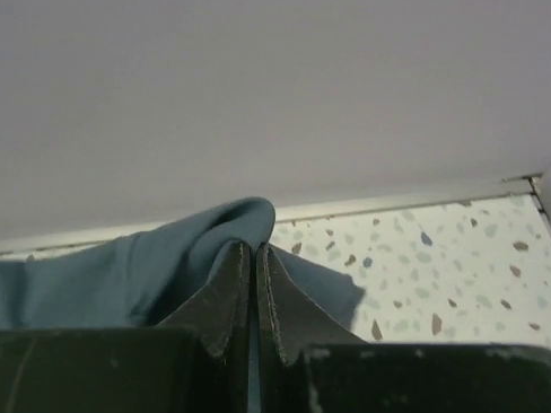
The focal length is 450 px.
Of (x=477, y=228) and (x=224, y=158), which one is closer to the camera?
(x=224, y=158)

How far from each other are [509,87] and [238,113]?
12.08 inches

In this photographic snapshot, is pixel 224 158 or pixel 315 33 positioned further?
pixel 224 158

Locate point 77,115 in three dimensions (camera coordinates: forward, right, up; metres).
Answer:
(0.462, -0.211, 0.097)

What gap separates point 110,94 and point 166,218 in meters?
0.250

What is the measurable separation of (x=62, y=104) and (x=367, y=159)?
1.222 feet

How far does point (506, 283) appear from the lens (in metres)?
0.583

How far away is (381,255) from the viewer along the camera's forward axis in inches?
23.99

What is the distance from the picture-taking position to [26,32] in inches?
14.72

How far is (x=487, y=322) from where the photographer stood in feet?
1.829

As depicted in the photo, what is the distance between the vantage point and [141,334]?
0.034 metres

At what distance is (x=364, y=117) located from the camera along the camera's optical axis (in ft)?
1.704

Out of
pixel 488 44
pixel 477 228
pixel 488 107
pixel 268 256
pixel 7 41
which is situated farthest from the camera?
pixel 477 228

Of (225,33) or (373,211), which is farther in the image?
(373,211)

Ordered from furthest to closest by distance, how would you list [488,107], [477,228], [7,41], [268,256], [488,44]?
[477,228] > [488,107] > [488,44] > [7,41] > [268,256]

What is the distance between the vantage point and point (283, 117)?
50.5 cm

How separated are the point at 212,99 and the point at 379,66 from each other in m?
0.176

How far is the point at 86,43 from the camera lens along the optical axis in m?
0.391

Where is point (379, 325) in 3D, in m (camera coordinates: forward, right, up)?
(0.559, 0.130, -0.148)

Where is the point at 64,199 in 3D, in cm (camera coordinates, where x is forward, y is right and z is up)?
(58.5, -28.4, 1.0)

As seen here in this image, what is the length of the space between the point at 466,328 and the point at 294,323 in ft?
1.776

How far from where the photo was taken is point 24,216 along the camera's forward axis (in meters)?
0.608

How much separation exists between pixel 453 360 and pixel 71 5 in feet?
1.360
